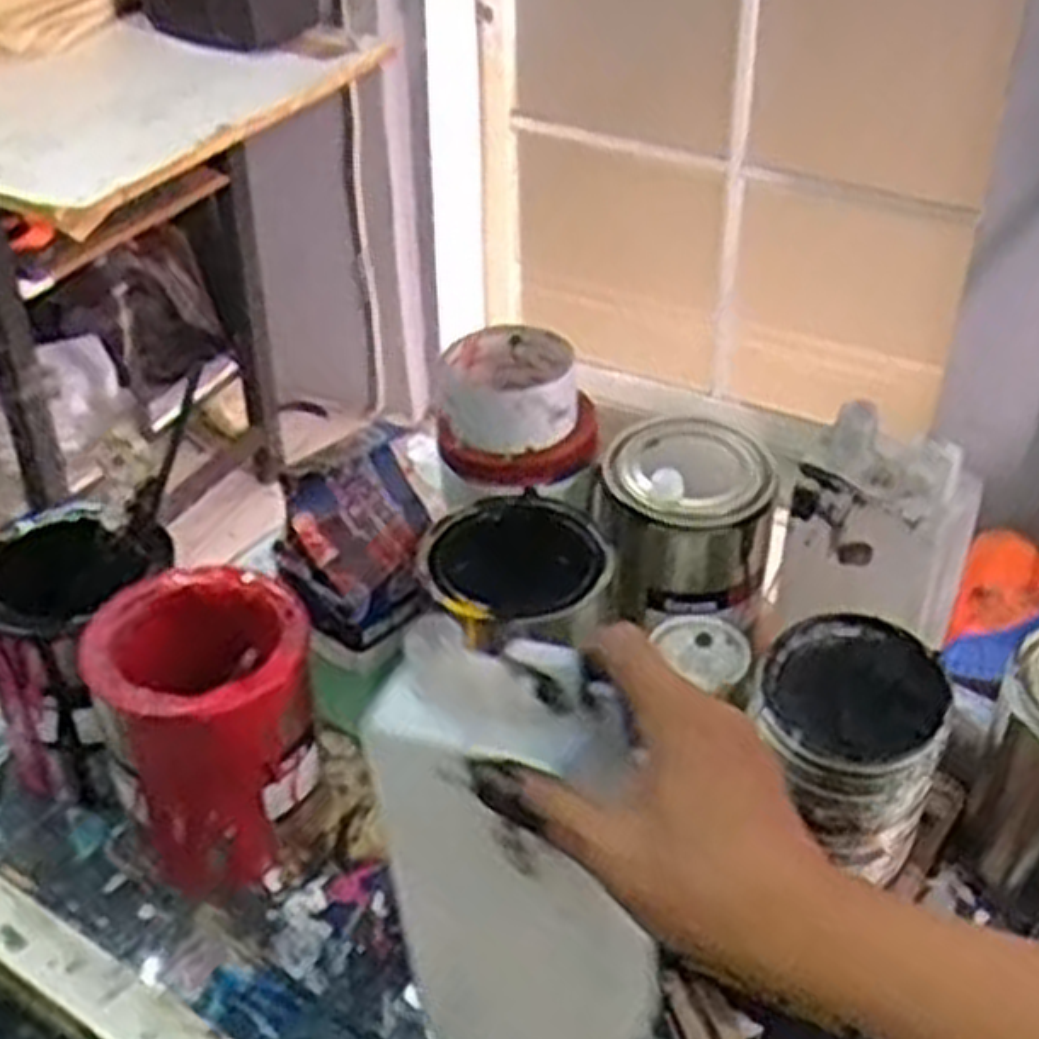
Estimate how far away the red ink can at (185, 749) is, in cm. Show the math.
Edges: (197, 565), (197, 896)
Real size ≈ 18.0 cm
Size in pixels = 896 - 565 = 331 px
Focal length ≈ 1340 px
Depth = focal length · real size / size in pixels = 1340 · 18.0 / 331 = 72.9 cm
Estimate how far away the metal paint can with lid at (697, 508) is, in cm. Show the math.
Edges: (686, 415), (686, 614)
Real size ≈ 12.5 cm
Size in pixels = 614 - 415 = 199 px
Depth = focal length · real size / size in pixels = 1340 · 12.5 / 199 = 84.2 cm
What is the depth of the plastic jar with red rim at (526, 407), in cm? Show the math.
Edges: (515, 324), (515, 490)
Real size ≈ 10.4 cm
Size in pixels = 490 - 324 = 166 px
Depth = focal length · real size / size in pixels = 1340 · 10.4 / 166 = 84.0 cm
